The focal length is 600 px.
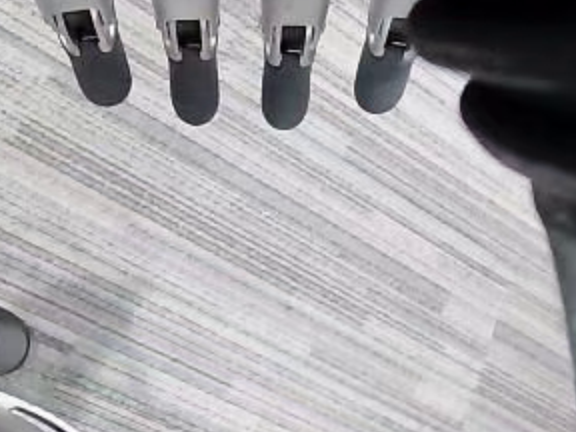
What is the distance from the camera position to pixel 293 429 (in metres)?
0.627

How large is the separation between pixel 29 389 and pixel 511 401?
0.550 m

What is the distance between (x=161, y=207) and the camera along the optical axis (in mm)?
595

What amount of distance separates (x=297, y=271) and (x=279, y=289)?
2.8cm

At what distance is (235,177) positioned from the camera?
0.627 m

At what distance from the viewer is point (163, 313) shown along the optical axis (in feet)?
1.924

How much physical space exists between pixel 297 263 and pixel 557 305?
0.361 m

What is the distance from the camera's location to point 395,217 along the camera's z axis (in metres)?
0.698

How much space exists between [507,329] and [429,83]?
311 millimetres

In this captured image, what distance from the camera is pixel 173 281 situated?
593mm

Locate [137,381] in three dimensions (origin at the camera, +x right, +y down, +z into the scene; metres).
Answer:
(-0.146, 0.159, 0.571)

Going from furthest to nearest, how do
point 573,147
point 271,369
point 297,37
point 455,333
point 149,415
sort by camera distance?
point 455,333
point 271,369
point 149,415
point 297,37
point 573,147

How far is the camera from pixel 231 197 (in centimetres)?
62.4

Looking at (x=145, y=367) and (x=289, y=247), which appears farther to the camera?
(x=289, y=247)

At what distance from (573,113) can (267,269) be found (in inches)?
22.61

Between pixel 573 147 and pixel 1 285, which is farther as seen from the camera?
pixel 1 285

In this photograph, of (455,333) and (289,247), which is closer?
(289,247)

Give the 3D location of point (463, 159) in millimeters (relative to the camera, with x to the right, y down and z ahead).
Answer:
(208, -67, 740)

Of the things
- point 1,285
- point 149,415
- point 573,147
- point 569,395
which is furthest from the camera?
point 569,395

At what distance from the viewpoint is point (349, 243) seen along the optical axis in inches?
26.46

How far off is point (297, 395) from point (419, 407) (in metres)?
0.154

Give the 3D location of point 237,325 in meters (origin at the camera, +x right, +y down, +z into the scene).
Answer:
(-0.052, 0.112, 0.614)

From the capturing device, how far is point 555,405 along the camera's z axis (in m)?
0.762
